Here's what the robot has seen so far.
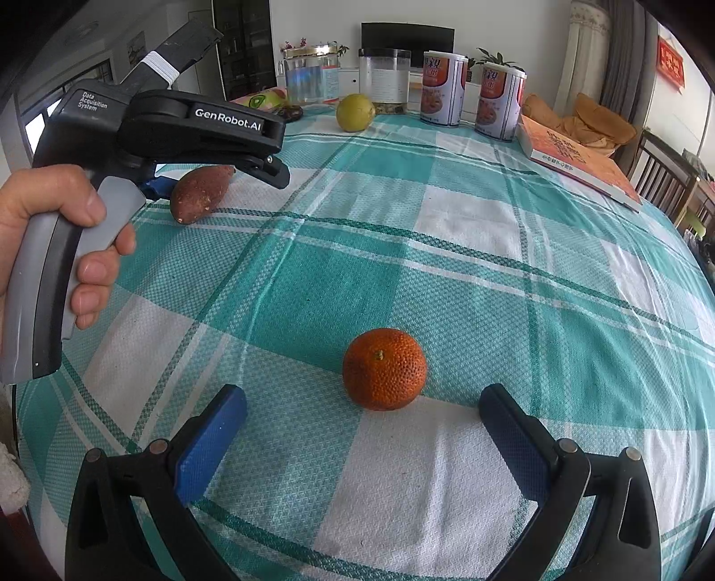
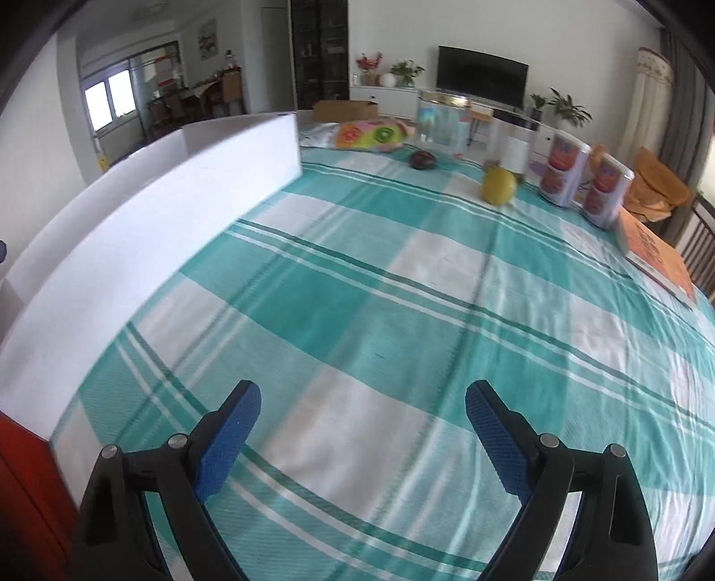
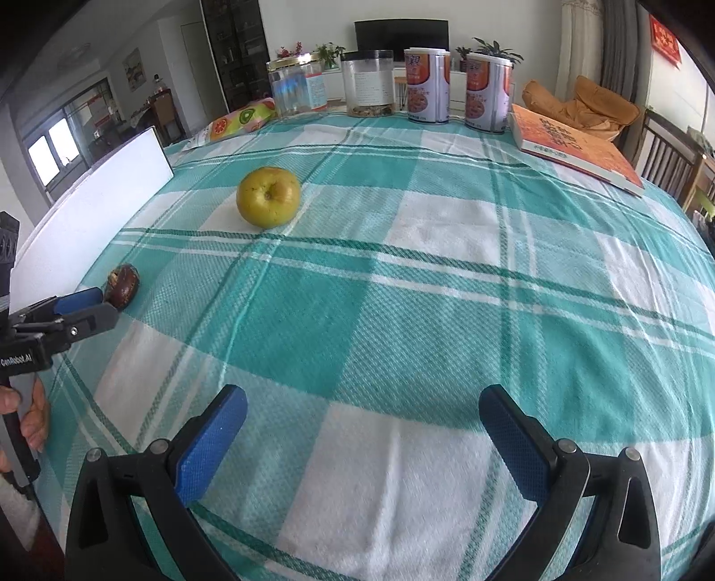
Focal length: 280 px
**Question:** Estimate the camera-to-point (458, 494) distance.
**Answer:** 0.089 m

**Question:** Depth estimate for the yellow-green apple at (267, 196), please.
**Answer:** 0.174 m

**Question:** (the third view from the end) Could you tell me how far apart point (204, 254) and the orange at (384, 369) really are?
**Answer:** 0.146 m

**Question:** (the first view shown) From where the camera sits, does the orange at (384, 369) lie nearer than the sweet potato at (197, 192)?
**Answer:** yes

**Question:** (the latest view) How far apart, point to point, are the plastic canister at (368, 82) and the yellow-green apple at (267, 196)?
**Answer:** 0.303 m

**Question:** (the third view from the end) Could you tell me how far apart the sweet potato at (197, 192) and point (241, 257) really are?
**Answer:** 0.073 m

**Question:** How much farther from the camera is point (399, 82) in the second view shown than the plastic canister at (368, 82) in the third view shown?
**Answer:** 1.754 m

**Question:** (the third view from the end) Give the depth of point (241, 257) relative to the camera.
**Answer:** 0.159 m

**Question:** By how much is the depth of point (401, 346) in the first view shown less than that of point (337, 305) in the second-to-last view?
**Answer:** 0.106 m

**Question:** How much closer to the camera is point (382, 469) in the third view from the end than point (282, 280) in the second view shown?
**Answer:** 0.127 m

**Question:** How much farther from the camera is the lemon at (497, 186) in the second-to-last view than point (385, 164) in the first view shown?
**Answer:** 0.058 m

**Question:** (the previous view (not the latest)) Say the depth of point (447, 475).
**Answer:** 0.125 m

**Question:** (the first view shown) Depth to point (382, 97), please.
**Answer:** 0.335 m

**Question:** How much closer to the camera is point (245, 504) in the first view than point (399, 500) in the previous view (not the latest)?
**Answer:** 0.038 m

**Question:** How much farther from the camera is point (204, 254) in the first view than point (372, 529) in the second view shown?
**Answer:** 0.056 m

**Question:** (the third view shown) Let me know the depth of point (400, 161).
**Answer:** 0.247 m

